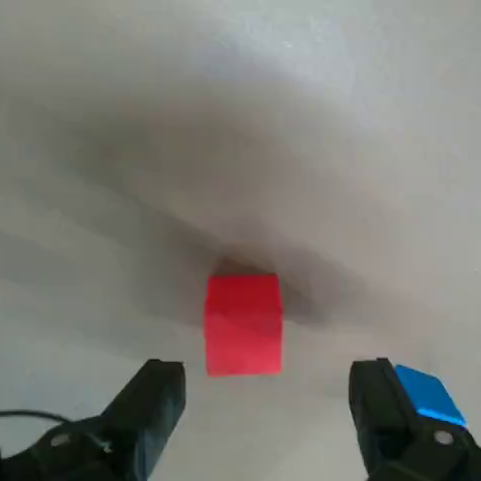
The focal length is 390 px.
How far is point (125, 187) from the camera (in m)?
0.173
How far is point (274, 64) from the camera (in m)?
0.160
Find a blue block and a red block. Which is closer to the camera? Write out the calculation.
Blue block: pixel (427, 394), depth ≈ 22.8 cm
Red block: pixel (243, 323), depth ≈ 16.8 cm
Comparison: 16.8 < 22.8
Closer: red block
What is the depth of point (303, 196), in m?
0.186
